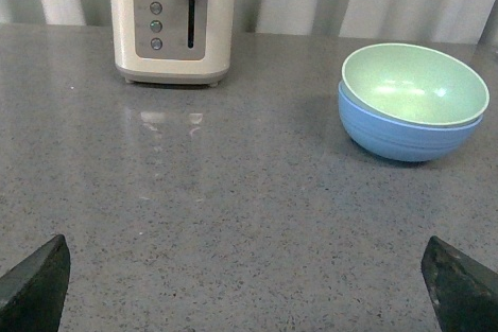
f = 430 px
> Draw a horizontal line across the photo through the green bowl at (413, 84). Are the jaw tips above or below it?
below
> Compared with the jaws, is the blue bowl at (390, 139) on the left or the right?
right
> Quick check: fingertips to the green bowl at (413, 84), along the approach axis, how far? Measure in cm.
approximately 36.1 centimeters
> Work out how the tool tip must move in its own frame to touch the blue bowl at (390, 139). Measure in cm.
right 16.2 centimeters / down 10.5 centimeters / forward 26.6 centimeters
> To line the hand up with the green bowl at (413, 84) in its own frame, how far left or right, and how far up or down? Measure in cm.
right 22.1 centimeters / down 8.6 centimeters
